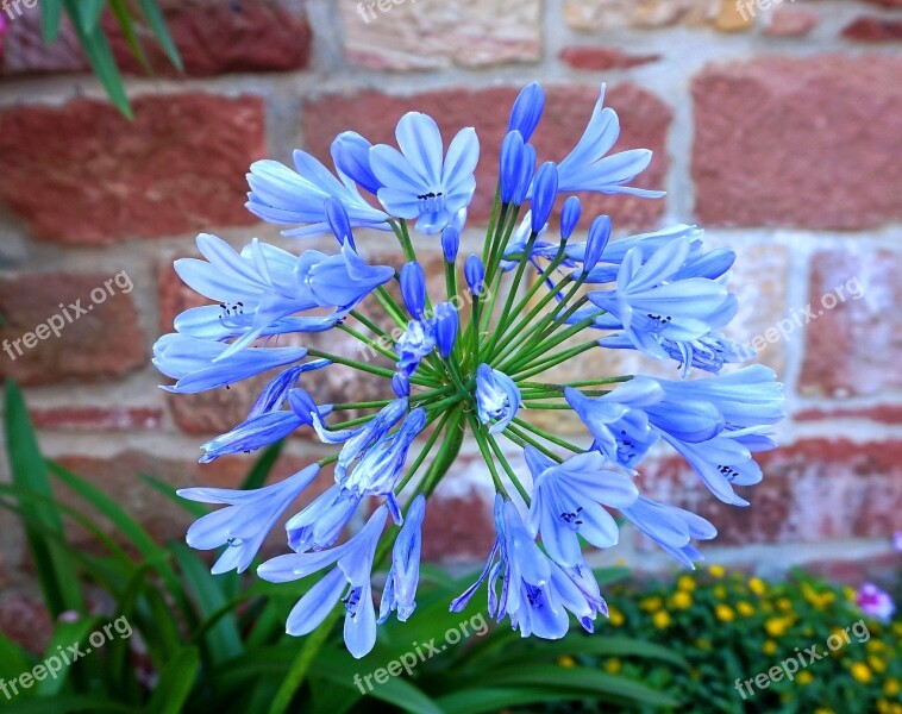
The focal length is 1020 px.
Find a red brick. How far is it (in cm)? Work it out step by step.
Location: (493, 131)
Edge pixels: (307, 110), (664, 149)
Size in pixels = sqrt((664 - 307)^2 + (149 - 110)^2) = 359 px
Physical size: about 17.6 cm
Depth = focal length * physical size / size in pixels = 1020 * 17.6 / 359 = 50.0 cm
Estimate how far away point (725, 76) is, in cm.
50.6
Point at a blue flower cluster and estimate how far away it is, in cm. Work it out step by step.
Location: (468, 370)
Edge pixels: (163, 370), (768, 370)
Size in pixels = 768 - 163 = 605 px
Physical size: about 16.9 cm
Depth = focal length * physical size / size in pixels = 1020 * 16.9 / 605 = 28.5 cm
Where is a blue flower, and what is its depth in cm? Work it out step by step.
Location: (664, 300)
Edge pixels: (589, 293), (735, 311)
Size in pixels = sqrt((735 - 589)^2 + (311 - 293)^2) = 147 px
Physical size: about 4.0 cm
Depth = focal length * physical size / size in pixels = 1020 * 4.0 / 147 = 27.8 cm
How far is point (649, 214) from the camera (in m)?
0.52
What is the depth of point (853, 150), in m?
0.52
